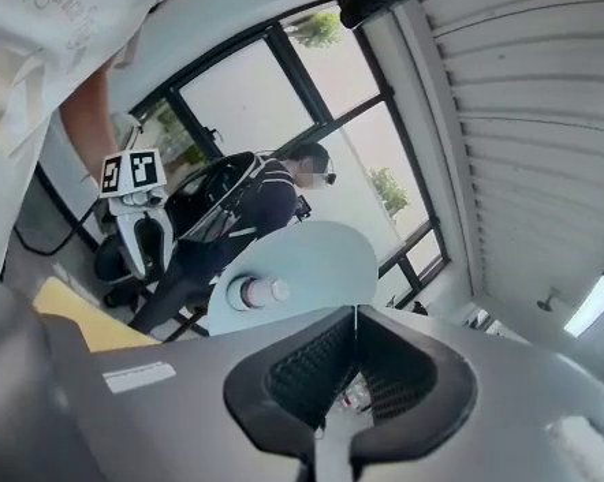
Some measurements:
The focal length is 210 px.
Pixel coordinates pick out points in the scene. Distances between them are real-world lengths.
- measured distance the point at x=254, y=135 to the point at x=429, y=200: 2.1 meters
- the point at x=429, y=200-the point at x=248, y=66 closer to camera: The point at x=248, y=66
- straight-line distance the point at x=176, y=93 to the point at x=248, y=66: 0.5 meters
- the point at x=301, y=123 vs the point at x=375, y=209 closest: The point at x=301, y=123
